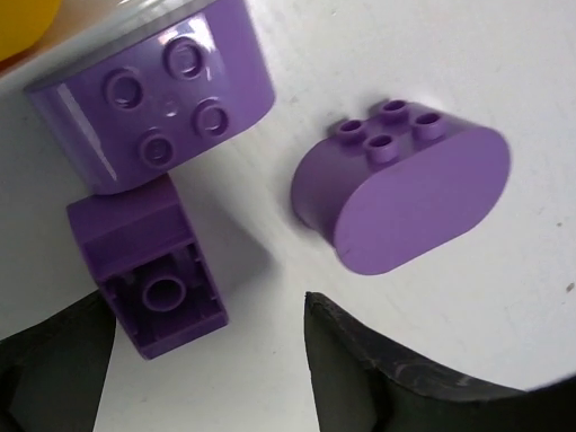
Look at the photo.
Question: If the arm jogs its gripper a bit to the left in the camera image, does that move it away from or toward the plain purple lego near (398, 182)? Answer in JSON.
Answer: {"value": "away from"}

Question: Suppose the plain purple lego near (398, 182) leans over sideways onto the patterned purple lego near (131, 114). Which side of the plain purple lego near (398, 182) should be propped, right or left, camera's view? Answer in JSON.
Answer: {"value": "left"}

